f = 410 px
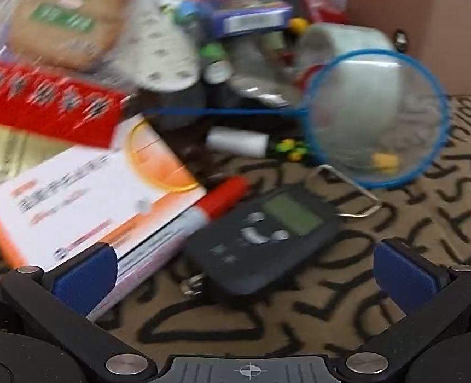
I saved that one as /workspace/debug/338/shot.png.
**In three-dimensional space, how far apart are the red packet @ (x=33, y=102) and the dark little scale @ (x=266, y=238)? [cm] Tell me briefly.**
Close to 13.9 centimetres.

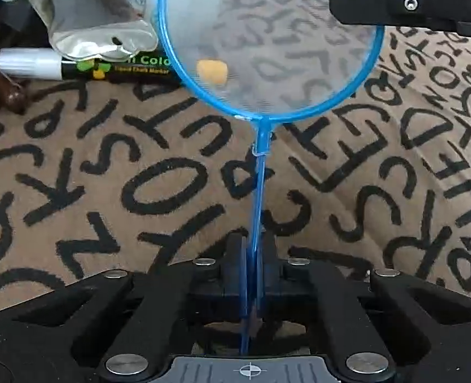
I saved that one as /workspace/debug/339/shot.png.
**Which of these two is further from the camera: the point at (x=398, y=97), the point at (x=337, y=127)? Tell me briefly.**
The farther one is the point at (x=398, y=97).

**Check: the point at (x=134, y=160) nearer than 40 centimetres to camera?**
yes

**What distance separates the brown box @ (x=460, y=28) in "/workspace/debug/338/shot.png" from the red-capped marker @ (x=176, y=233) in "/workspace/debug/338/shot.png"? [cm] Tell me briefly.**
It comes to 30.9 centimetres.

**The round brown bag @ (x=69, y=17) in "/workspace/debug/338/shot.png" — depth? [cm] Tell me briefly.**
It's about 22.4 centimetres away.

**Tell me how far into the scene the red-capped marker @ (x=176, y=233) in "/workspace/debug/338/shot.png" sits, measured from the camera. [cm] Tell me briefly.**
Somewhere near 21.2 centimetres.

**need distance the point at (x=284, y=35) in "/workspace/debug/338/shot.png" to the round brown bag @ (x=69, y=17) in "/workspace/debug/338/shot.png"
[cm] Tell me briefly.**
Just about 18.8 centimetres.

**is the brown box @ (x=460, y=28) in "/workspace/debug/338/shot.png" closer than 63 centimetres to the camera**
yes

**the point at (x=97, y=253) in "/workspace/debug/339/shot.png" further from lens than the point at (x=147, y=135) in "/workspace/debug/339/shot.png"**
no

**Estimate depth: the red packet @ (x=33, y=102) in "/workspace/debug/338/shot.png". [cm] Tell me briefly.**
19.1 centimetres from the camera.

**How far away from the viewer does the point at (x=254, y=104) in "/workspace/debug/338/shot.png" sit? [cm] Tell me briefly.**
Somewhere near 26.4 centimetres.

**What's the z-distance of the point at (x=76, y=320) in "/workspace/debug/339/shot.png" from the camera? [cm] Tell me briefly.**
That's 7.5 centimetres.

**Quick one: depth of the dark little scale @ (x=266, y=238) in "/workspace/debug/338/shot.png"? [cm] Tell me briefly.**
Roughly 20.3 centimetres.

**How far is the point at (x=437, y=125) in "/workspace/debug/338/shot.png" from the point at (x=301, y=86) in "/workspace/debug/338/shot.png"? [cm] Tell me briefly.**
My estimate is 9.6 centimetres.

